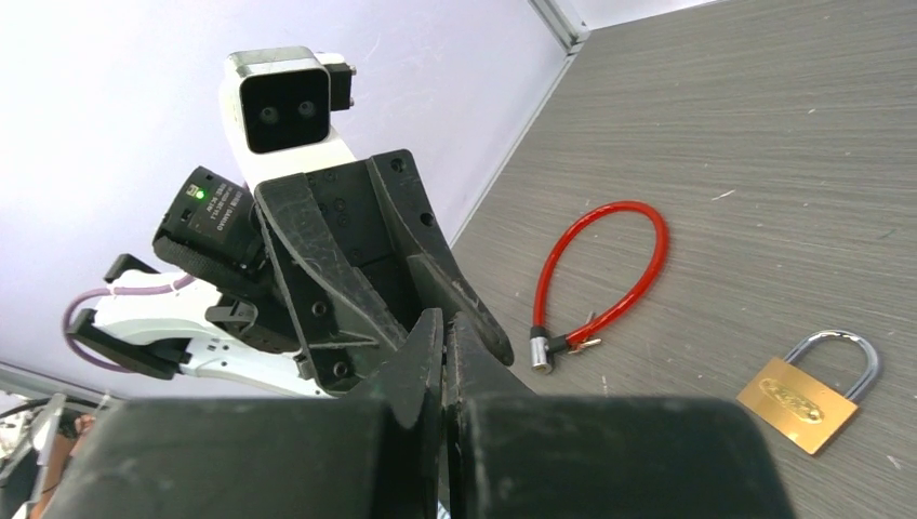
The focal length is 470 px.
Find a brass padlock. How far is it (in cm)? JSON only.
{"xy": [797, 404], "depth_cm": 36.7}
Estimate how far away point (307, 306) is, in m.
0.206
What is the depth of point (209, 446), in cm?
3.2
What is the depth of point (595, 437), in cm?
3.2
